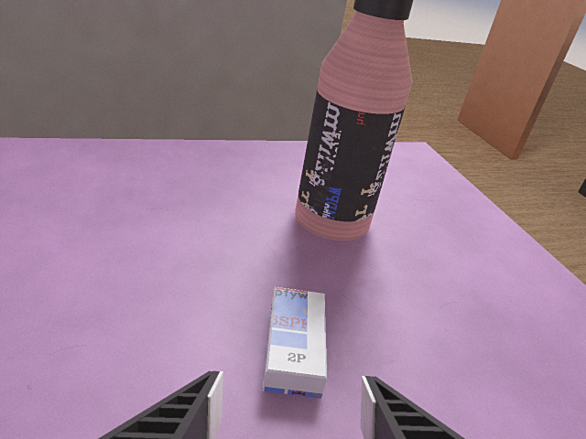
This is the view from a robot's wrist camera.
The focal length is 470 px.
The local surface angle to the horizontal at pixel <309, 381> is 89°.
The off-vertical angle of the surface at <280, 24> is 0°.
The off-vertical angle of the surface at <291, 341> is 90°.
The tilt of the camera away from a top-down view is 56°.
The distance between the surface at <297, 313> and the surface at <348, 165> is 10 cm.
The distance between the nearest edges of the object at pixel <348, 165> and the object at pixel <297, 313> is 7 cm.
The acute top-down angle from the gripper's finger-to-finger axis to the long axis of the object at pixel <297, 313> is 89°.
